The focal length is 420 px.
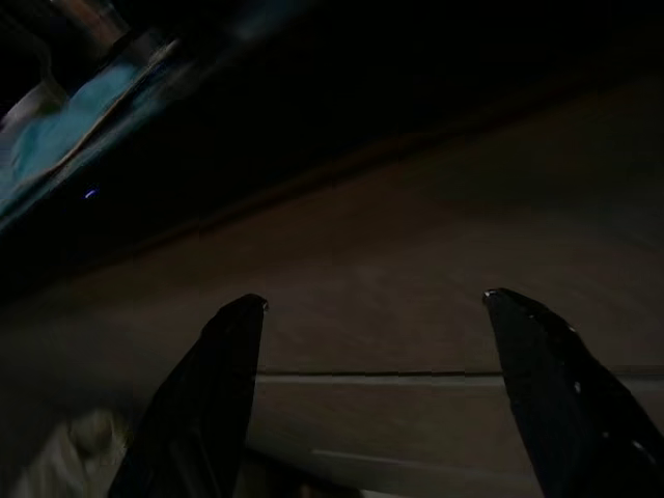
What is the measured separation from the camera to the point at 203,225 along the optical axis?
0.233 metres

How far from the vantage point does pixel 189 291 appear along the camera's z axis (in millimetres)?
303

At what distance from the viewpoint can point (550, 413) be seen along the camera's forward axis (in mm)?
77

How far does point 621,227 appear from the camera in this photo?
15.1cm

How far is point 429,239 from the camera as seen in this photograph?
187mm

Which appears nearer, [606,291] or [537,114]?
[537,114]

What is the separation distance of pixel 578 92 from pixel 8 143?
0.650m

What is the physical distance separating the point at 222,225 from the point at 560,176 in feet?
0.532

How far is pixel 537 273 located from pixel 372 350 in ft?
0.454

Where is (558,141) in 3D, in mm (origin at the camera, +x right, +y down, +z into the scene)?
(70, -33, 131)

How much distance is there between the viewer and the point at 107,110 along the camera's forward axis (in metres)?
0.386

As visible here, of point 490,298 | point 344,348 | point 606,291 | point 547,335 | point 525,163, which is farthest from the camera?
point 344,348

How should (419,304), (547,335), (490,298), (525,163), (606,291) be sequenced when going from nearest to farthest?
(547,335) < (490,298) < (525,163) < (606,291) < (419,304)

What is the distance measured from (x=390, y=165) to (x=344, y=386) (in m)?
0.249

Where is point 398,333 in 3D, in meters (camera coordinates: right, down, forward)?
(0.040, 0.054, 0.264)

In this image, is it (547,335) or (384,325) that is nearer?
(547,335)

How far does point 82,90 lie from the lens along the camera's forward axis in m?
0.444

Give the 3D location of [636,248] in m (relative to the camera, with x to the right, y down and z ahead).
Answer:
(0.113, 0.000, 0.156)

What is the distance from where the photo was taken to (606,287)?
177 mm

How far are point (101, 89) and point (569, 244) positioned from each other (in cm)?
45.3

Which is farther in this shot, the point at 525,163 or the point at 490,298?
the point at 525,163

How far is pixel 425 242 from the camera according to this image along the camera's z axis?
0.623 feet

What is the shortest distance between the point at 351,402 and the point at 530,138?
312mm
